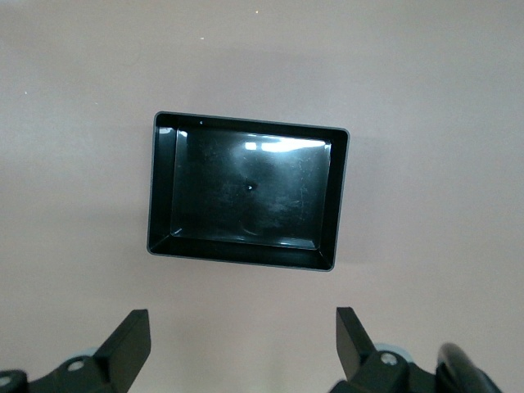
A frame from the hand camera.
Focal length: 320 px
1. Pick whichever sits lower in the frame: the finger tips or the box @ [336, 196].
the finger tips
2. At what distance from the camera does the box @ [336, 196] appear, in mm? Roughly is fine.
561
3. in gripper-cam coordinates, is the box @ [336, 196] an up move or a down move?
up
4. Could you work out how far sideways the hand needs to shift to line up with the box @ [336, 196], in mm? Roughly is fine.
143 to the right
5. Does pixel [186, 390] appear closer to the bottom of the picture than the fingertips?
yes
